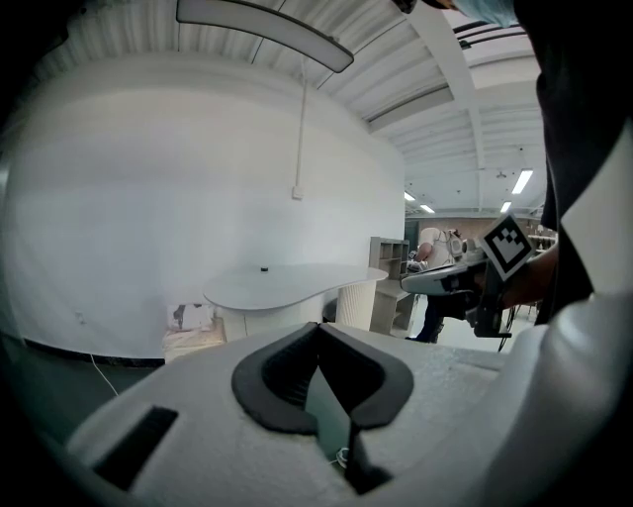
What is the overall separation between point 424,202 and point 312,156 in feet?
18.046

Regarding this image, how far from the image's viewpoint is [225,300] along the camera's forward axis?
47.2 centimetres

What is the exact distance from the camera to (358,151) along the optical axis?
1551 millimetres

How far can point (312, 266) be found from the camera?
46.44 inches

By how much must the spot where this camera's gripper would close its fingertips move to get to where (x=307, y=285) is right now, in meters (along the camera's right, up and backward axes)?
(-0.058, -0.117, -0.603)

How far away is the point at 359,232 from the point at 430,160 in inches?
96.19

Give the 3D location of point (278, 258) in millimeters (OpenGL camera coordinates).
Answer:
(-295, -62, -1106)

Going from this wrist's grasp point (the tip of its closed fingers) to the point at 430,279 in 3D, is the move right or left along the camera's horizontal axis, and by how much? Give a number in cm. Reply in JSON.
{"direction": "right", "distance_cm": 14.4}

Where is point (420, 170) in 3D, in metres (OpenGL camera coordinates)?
(2.334, 1.808, -2.733)

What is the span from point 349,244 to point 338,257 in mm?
202

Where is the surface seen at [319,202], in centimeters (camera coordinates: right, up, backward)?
(2.3, 42.9, -128.6)

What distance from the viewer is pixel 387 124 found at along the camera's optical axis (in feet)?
4.868

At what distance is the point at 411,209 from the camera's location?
547.9 centimetres

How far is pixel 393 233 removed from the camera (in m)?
2.053

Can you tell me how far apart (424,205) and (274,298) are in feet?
20.407

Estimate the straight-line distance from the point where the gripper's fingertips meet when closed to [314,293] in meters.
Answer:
0.522

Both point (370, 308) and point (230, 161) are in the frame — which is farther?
point (370, 308)

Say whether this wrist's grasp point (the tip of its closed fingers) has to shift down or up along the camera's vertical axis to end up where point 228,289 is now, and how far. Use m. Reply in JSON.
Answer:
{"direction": "down", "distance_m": 0.114}

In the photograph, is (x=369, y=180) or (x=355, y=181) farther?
(x=369, y=180)

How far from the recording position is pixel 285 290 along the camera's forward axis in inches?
25.02

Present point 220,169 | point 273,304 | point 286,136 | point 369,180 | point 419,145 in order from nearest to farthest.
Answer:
point 273,304 → point 220,169 → point 286,136 → point 369,180 → point 419,145

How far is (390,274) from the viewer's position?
202.8 centimetres

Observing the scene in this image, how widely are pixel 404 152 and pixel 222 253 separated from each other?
3.165 metres

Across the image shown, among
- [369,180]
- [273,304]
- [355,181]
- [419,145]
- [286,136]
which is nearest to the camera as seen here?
[273,304]

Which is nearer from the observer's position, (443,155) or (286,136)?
(286,136)

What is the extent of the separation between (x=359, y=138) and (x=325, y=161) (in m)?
0.754

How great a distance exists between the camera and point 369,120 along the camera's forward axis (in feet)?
5.343
